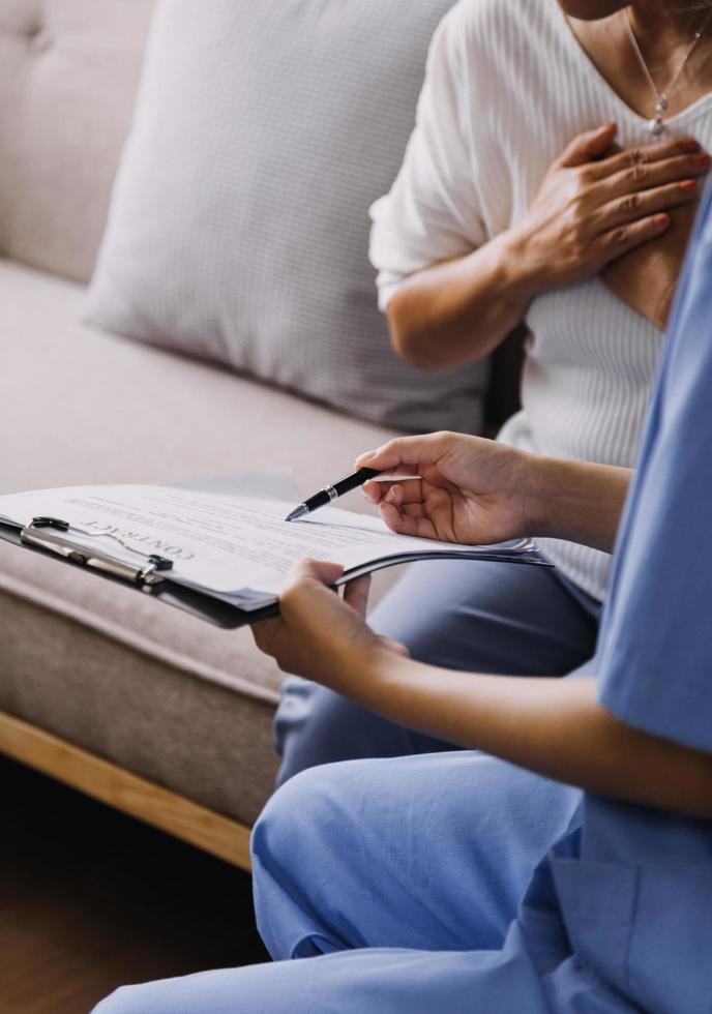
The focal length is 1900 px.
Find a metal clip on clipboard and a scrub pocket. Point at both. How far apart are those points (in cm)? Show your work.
Metal clip on clipboard: pixel (92, 555), depth ≈ 132.1 cm
Scrub pocket: pixel (598, 913), depth ≈ 122.1 cm
Offset across the image ≈ 40.8 cm
Depth offset = 132.1 − 122.1 = 10.0 cm
Straight-line distance = √(offset across the image² + depth offset²) = √(40.8² + 10.0²) = 42.0 cm
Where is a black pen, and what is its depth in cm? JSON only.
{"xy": [332, 493], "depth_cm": 149.8}
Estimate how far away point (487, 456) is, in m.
1.521
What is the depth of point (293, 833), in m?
1.422
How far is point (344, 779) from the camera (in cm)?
143.9
